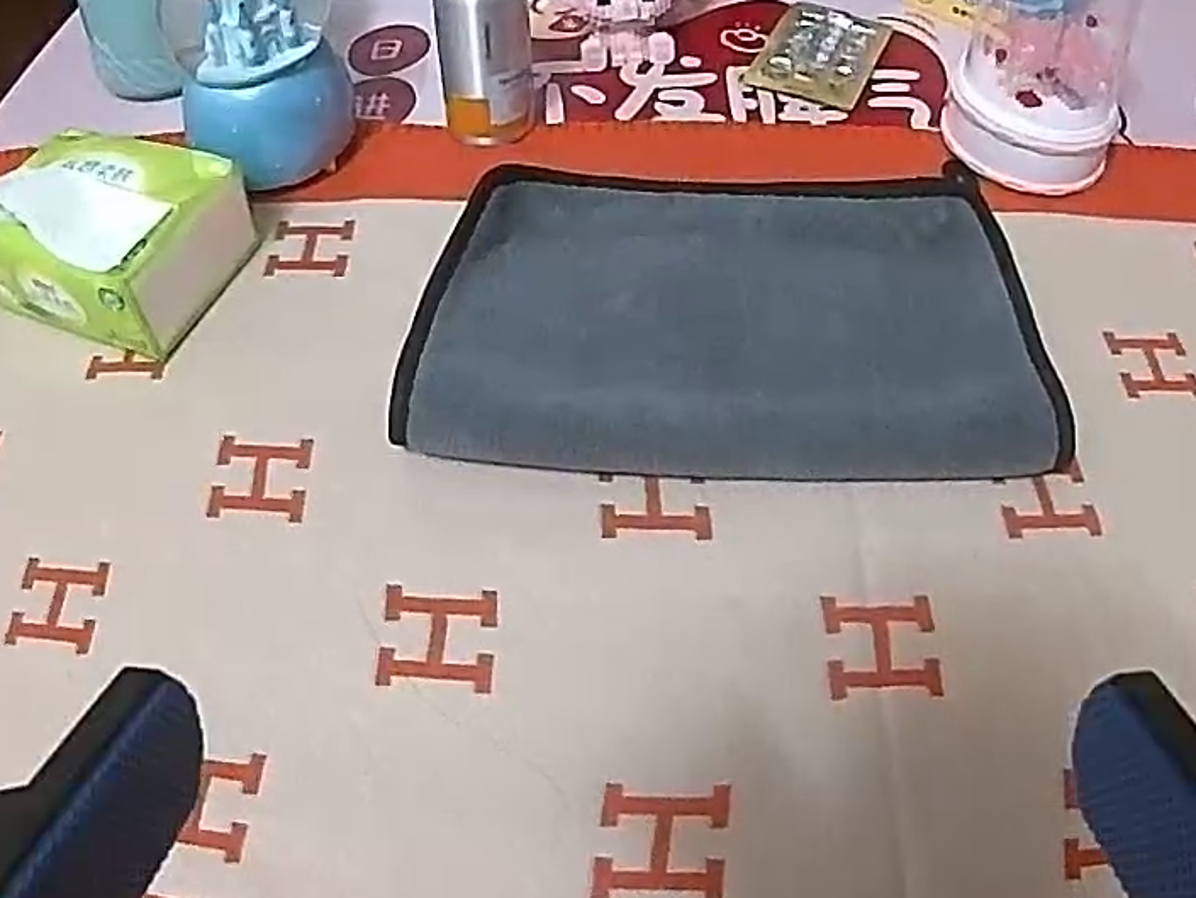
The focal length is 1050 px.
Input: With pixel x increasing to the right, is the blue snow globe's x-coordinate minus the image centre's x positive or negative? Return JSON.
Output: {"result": "negative"}
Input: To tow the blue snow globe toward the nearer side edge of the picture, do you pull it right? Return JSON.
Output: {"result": "no"}
